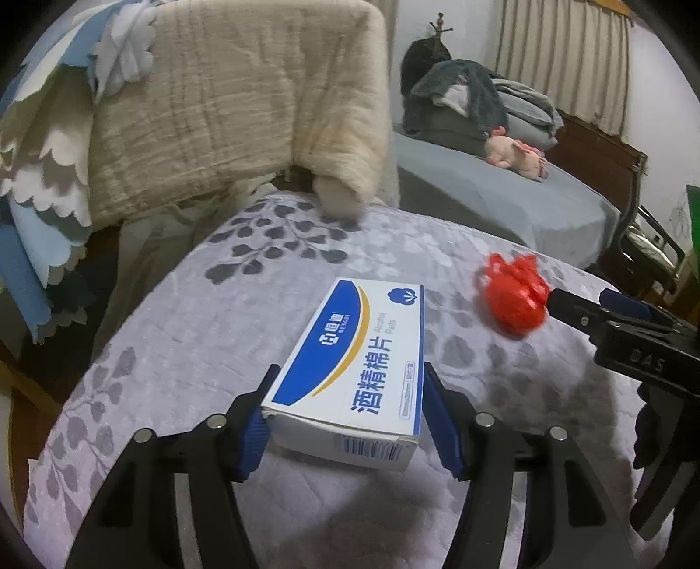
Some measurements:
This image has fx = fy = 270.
I need to know which is nearer the camera, the surface at (421, 447) or the surface at (212, 342).
[A] the surface at (212, 342)
[B] the surface at (421, 447)
B
How far are the surface at (252, 149) and the surface at (425, 443) from each other?
[A] 67cm
[B] 34cm
[C] 18cm
B
please estimate depth for the surface at (425, 443)
[A] 9cm
[B] 13cm
[C] 6cm
[D] 19cm
B
